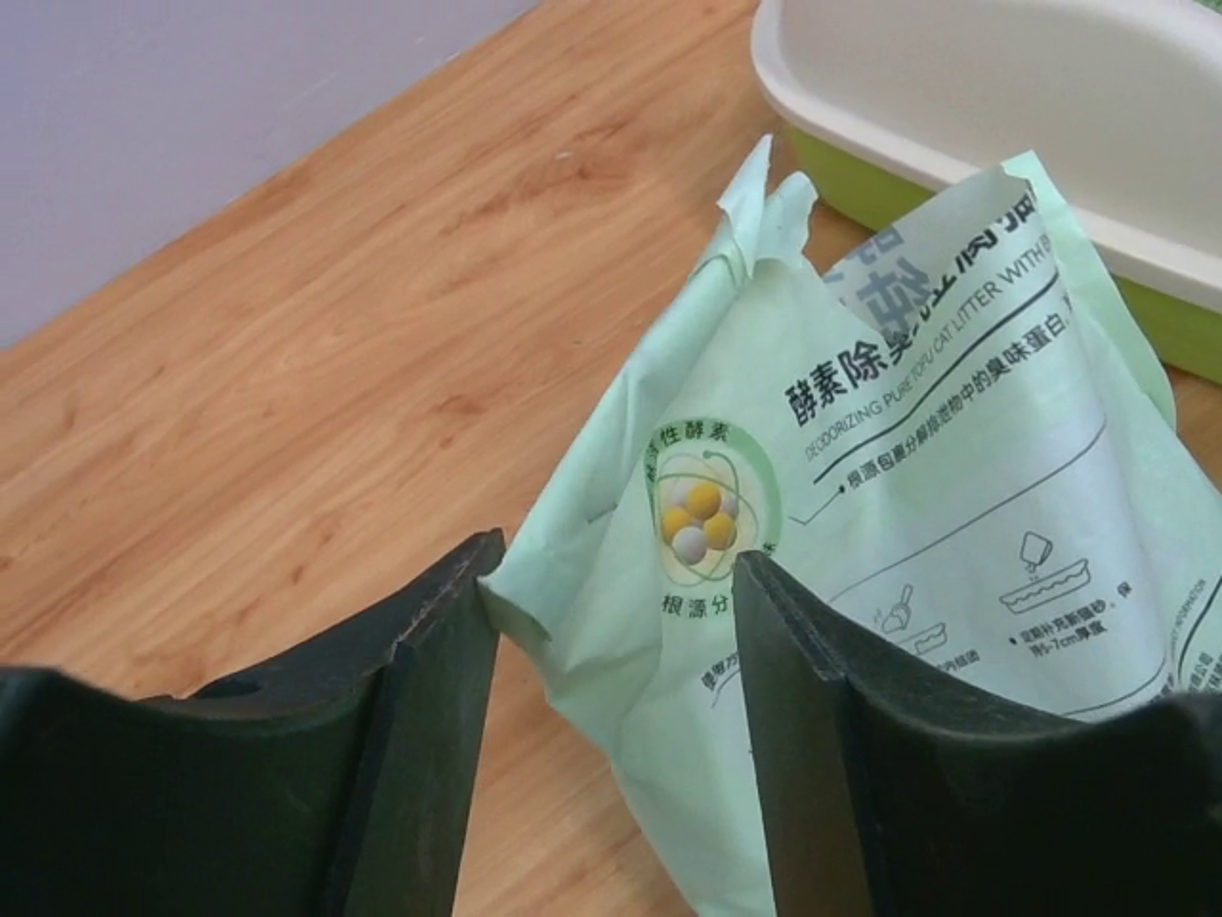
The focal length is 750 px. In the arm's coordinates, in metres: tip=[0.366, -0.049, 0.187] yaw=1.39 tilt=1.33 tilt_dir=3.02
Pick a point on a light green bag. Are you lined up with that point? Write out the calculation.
Light green bag: pixel (936, 421)
Spot straight below the gripper: (619, 558)
Offset right in the picture ~ 0.073 m
Offset up in the picture ~ 0.048 m
Picture right, in the arm's axes = (cos(yaw), sin(yaw)) = (cos(1.39), sin(1.39)) = (0.180, 0.984)
Picture up, in the arm's axes = (-sin(yaw), cos(yaw)) = (-0.984, 0.180)
Move = offset right * picture right + offset up * picture up = 0.073 * (0.180, 0.984) + 0.048 * (-0.984, 0.180) = (-0.034, 0.080) m
Target = tip + move = (0.366, -0.049) + (-0.034, 0.080) = (0.332, 0.031) m
Length of the move = sqrt((-0.034)**2 + 0.080**2) = 0.087 m
Lined up (within 0.02 m)? 0.087 >= 0.02, so no
